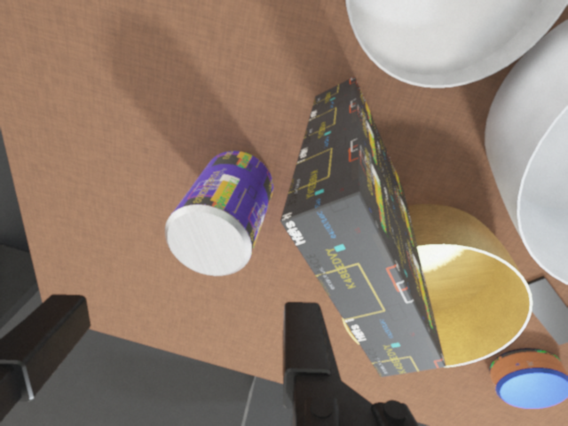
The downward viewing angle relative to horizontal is 55 degrees.
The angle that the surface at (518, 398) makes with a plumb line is 90 degrees.
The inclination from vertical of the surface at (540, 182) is 90 degrees.
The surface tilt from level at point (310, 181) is 90 degrees.
